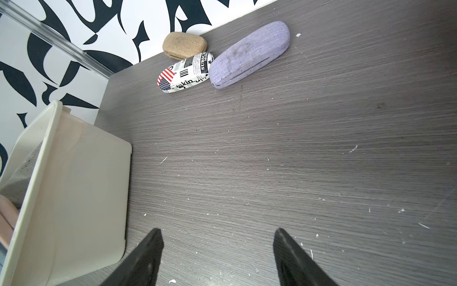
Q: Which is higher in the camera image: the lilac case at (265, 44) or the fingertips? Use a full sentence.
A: The lilac case at (265, 44) is higher in the camera image.
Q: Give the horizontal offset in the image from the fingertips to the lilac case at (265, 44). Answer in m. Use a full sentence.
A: The off-center distance of the lilac case from the gripper centerline is 0.077 meters to the right.
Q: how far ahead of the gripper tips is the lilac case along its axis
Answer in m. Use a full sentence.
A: The axial distance from the jaws to the lilac case is 0.259 meters.
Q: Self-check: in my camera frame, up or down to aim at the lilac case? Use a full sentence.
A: Pointing the TCP at the lilac case means moving it in the image up.
